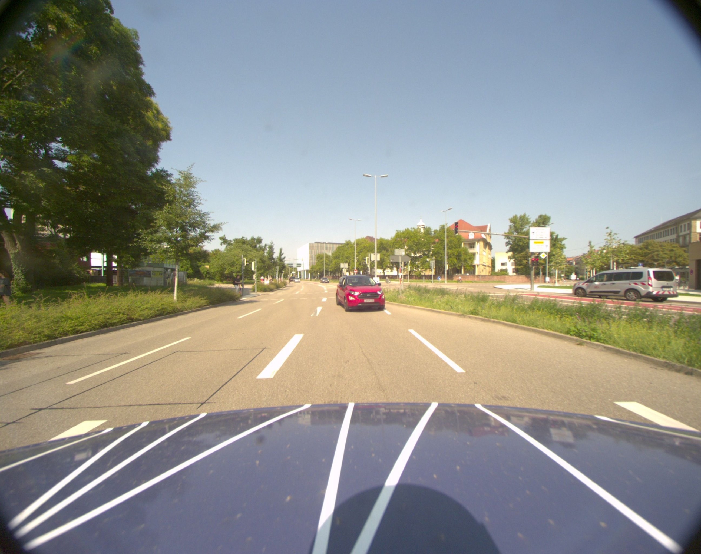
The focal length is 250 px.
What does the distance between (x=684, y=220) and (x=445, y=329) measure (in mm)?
123969

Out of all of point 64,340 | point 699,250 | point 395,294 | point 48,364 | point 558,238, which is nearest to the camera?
point 48,364

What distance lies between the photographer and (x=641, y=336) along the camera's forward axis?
190 inches

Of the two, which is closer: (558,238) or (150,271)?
(150,271)

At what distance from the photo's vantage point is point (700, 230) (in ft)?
240

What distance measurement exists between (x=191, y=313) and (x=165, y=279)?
52.7ft

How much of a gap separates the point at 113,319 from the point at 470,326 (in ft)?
37.9

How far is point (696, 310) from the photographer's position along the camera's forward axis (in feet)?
35.9

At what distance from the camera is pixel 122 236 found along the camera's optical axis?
14.1 m

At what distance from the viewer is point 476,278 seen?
77.2 m

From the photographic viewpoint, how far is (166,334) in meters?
7.83

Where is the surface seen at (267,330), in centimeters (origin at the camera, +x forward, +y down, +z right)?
(805, 166, -277)

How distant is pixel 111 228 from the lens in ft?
44.3

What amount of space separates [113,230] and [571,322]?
20966 mm

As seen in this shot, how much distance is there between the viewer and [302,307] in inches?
533

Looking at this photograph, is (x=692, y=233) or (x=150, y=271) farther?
(x=692, y=233)

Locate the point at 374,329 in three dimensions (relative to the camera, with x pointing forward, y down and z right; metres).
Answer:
(7.88, 1.58, 0.73)

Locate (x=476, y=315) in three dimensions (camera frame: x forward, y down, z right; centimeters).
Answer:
(824, 121, 416)

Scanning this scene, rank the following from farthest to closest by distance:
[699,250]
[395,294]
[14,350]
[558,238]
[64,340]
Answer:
[558,238] > [699,250] > [395,294] > [64,340] > [14,350]

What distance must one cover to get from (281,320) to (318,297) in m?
9.81

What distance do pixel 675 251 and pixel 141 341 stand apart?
393 feet

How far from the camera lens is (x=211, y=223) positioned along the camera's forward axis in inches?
498
